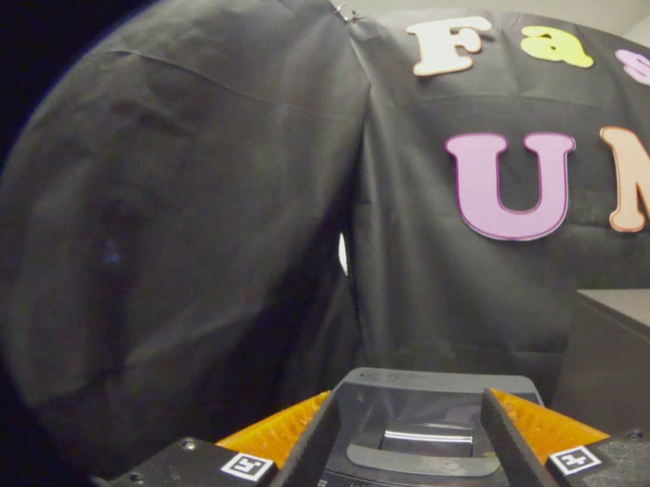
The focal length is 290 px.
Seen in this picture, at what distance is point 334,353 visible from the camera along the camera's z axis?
60.6cm

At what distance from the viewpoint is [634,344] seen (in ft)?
0.439

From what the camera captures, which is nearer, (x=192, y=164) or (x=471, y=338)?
(x=192, y=164)

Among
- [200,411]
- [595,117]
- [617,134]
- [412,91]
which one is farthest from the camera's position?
[412,91]

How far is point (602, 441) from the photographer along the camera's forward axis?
34mm

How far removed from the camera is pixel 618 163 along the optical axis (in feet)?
1.206

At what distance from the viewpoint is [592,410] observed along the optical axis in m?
0.177

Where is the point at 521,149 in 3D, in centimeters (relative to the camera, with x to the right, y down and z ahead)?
(42.7, -27.5, 52.4)

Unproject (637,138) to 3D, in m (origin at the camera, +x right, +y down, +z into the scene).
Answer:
(0.681, -0.347, 0.326)

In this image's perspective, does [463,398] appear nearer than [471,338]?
Yes

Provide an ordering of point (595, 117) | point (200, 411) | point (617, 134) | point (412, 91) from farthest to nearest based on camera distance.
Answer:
point (412, 91), point (595, 117), point (617, 134), point (200, 411)

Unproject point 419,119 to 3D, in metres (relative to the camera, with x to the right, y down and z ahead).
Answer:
(0.222, -0.390, 0.683)

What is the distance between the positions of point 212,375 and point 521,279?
0.658m

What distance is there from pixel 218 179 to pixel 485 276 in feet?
1.976

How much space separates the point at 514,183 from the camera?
54.5cm

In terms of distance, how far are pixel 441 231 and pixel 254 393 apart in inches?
22.47

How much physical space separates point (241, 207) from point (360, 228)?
337mm

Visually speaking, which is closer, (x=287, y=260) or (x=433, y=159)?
(x=287, y=260)

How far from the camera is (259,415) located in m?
0.378

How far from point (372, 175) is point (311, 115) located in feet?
0.740

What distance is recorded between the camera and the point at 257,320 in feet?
1.325

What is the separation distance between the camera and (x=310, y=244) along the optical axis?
1.704 feet

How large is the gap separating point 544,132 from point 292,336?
0.747 m
